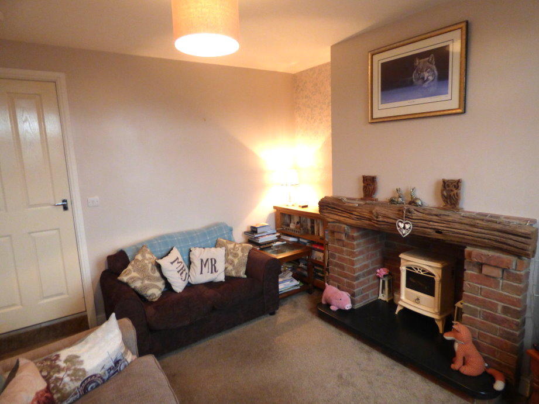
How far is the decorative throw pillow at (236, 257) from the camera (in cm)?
308.3
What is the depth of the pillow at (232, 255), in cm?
308.3
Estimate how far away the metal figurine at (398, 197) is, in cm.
245.0
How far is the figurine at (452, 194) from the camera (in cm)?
212.3
